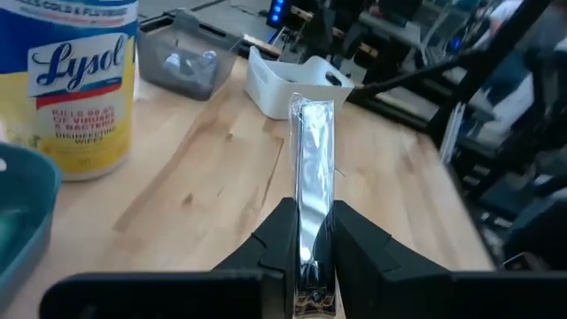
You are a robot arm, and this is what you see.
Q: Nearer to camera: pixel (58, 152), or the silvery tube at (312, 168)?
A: The closer one is the silvery tube at (312, 168).
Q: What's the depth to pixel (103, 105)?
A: Estimated at 26.5 centimeters.
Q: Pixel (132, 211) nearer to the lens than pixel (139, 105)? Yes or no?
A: Yes.
